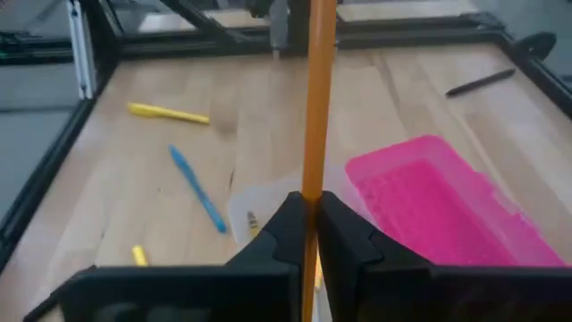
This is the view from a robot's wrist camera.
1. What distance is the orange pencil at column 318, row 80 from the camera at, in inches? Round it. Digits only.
3
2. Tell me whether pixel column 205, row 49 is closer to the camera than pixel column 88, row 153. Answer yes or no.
No.
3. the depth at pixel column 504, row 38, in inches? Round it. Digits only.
21
